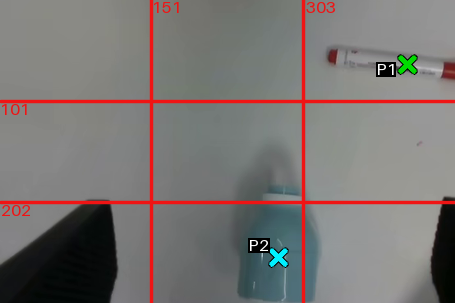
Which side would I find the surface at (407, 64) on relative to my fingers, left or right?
right
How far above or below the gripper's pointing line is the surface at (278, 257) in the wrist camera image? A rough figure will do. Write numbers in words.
down: one hundred sixty-three millimetres
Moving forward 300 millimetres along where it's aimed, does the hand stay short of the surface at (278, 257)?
nope
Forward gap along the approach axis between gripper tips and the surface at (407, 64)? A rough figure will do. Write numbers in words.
three hundred forty-nine millimetres
